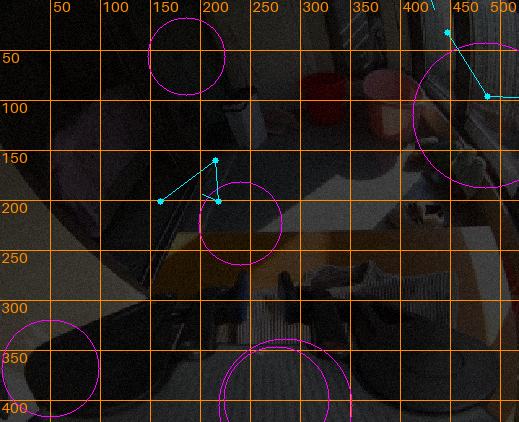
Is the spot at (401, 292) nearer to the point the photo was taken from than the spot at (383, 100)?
Yep

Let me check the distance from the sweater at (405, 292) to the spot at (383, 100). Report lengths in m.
1.49

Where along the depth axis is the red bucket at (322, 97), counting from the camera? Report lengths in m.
1.35

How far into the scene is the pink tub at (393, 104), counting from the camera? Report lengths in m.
1.02

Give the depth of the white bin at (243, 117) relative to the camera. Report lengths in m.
1.36

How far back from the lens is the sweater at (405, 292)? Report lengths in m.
0.24

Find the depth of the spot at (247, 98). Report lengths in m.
1.32

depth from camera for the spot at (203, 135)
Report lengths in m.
1.56

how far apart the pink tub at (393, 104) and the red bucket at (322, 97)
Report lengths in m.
0.48

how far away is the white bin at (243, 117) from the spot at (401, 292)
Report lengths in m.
1.35

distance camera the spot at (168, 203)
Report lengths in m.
1.33

